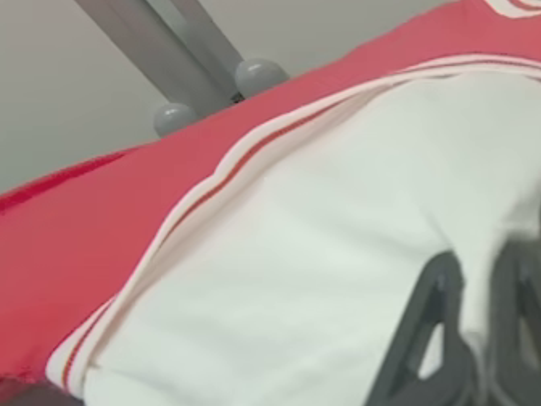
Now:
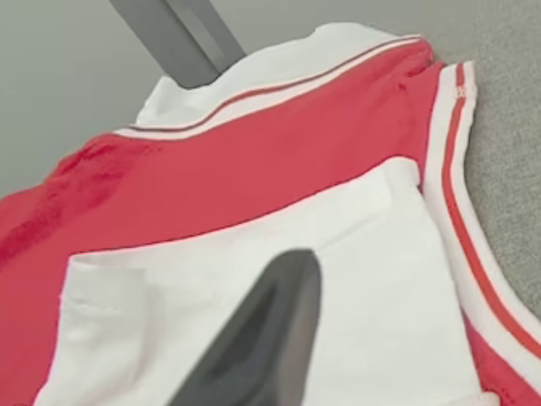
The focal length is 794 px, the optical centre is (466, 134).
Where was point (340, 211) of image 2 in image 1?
hidden
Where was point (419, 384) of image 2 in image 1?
out of view
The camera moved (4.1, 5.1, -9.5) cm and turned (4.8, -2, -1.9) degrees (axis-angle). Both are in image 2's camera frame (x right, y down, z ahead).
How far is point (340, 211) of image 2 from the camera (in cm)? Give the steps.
Same point in image 1: hidden, so can't triangulate
Depth by eye ~ 26.9 cm
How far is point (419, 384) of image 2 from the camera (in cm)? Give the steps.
Same point in image 1: out of view, so can't triangulate
Depth by eye ~ 19.3 cm
